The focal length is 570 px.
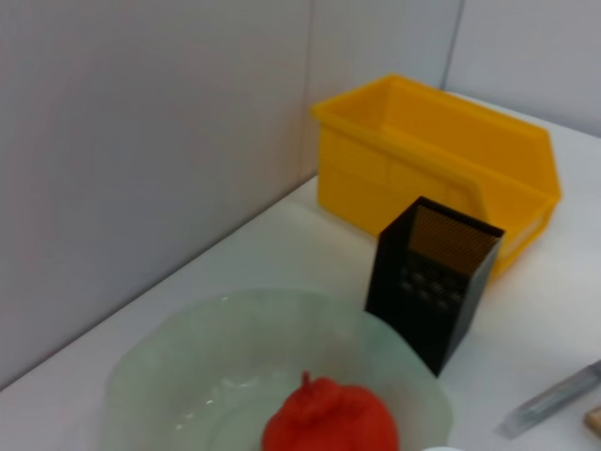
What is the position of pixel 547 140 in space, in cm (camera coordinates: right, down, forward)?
(24.6, -8.5, 56.0)

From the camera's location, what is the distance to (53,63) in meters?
0.357

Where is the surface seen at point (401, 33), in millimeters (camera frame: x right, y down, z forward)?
(138, -251, 742)

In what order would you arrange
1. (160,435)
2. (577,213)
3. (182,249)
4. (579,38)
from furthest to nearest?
(579,38) → (577,213) → (182,249) → (160,435)

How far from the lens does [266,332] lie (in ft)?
1.437

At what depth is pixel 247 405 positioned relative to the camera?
423mm

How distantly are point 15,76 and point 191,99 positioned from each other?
0.503 feet

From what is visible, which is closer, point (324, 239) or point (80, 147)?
point (80, 147)

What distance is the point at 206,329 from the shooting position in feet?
1.380

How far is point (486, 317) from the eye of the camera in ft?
1.704

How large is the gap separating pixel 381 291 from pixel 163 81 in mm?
233

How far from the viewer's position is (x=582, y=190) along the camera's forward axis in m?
0.709

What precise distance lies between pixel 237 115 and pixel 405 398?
0.289 m

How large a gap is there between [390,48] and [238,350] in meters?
0.468

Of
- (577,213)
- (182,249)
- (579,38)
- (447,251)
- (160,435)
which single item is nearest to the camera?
(160,435)

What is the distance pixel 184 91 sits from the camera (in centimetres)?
46.1

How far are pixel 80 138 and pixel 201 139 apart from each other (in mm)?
125

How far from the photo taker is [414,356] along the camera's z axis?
39.9 centimetres

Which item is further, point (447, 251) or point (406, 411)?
point (447, 251)

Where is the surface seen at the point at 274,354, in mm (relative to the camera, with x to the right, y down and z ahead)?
(-15, 98, 442)

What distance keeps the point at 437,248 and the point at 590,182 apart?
36.0cm

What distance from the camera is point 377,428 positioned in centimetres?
34.8

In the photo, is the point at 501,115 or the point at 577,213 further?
the point at 577,213
